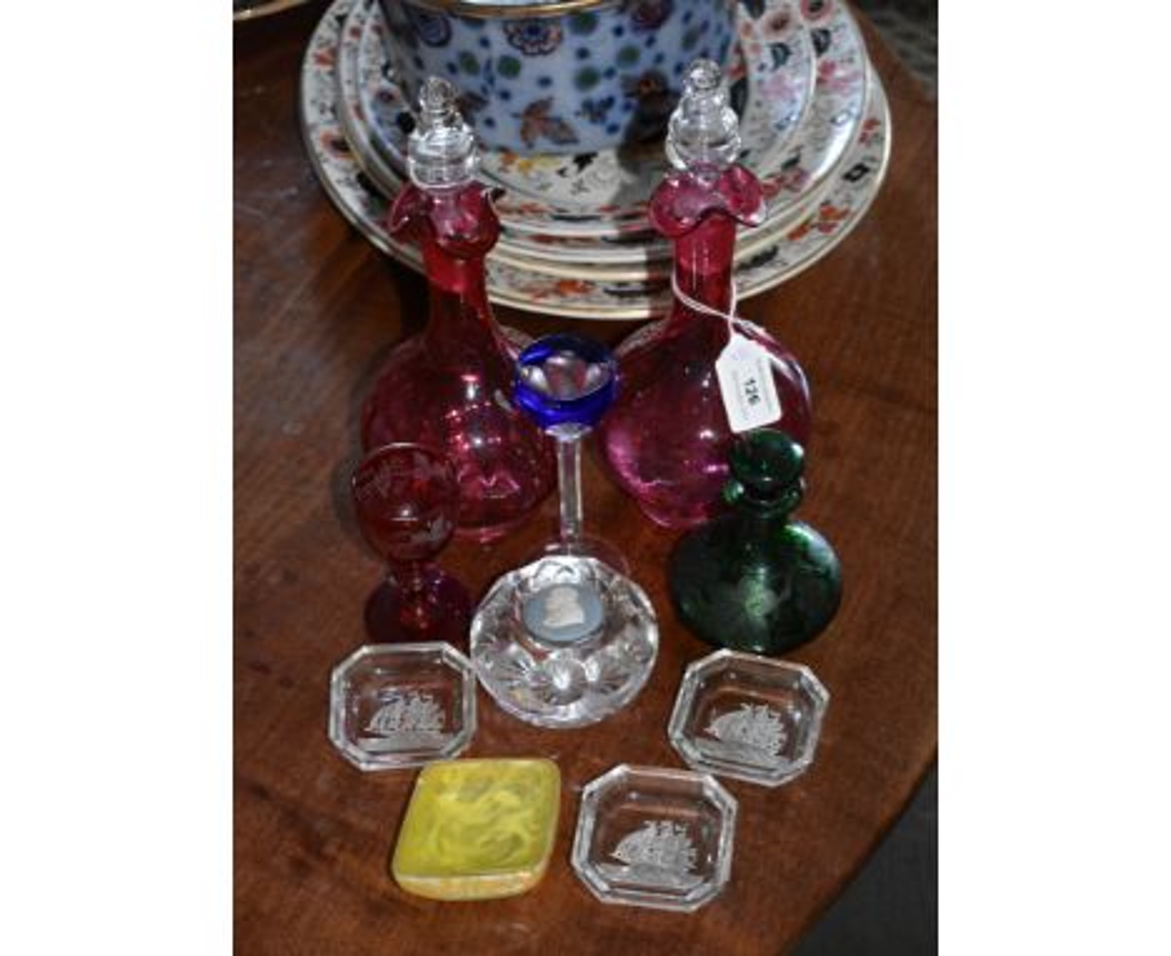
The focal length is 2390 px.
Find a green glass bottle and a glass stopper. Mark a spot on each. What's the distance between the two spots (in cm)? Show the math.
Green glass bottle: at (756, 556), depth ≈ 128.0 cm
Glass stopper: at (441, 141), depth ≈ 123.4 cm
Offset across the image ≈ 27.2 cm
Depth offset = 128.0 - 123.4 = 4.6 cm
Straight-line distance = √(offset across the image² + depth offset²) = √(27.2² + 4.6²) = 27.6 cm
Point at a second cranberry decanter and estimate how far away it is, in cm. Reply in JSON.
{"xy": [701, 331], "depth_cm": 132.3}
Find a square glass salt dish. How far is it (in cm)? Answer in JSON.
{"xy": [479, 829], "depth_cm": 120.8}
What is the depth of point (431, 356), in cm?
132.6
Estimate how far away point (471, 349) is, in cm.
131.8
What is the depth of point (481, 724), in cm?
126.8
